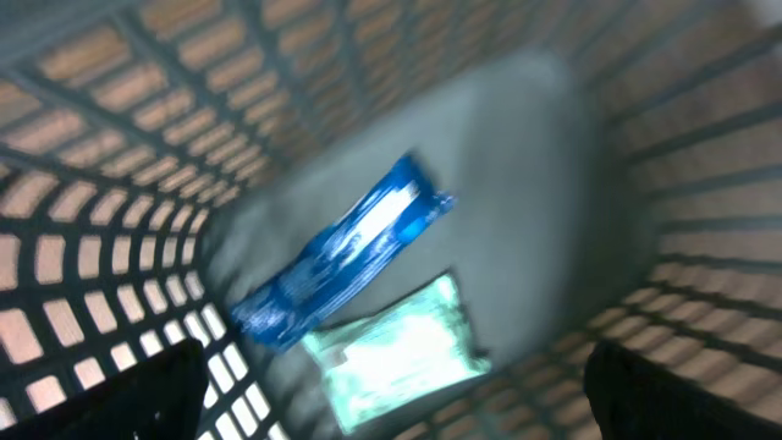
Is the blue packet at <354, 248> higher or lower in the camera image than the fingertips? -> Higher.
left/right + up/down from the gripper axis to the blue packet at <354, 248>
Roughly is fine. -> 0.03 meters left, then 0.09 meters down.
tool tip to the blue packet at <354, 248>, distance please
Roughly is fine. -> 0.22 meters.
